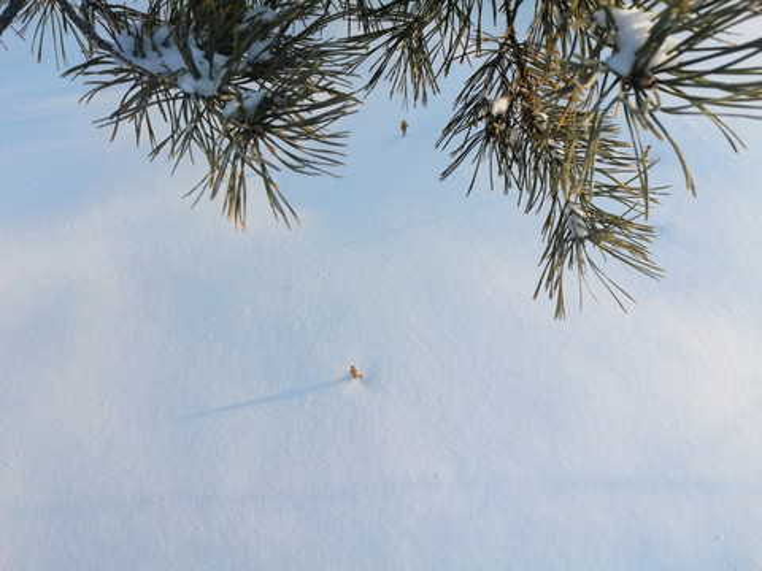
The distance from the spot at pixel x=172, y=67 to the snow clump on branch near x=632, y=40 is 280 millimetres.
From the lens, the snow clump on branch near x=632, y=40 is about 463 millimetres away.
From the spot at pixel x=629, y=22 to the spot at pixel x=523, y=127 it is 217 millimetres.
Of the spot at pixel x=523, y=127 and the spot at pixel x=172, y=67, the one farther from the camera is the spot at pixel x=523, y=127.
The spot at pixel x=629, y=22 sits 467 millimetres from the camera.
Seen from the camera, the spot at pixel x=550, y=113 lies at a depth of 662 millimetres.
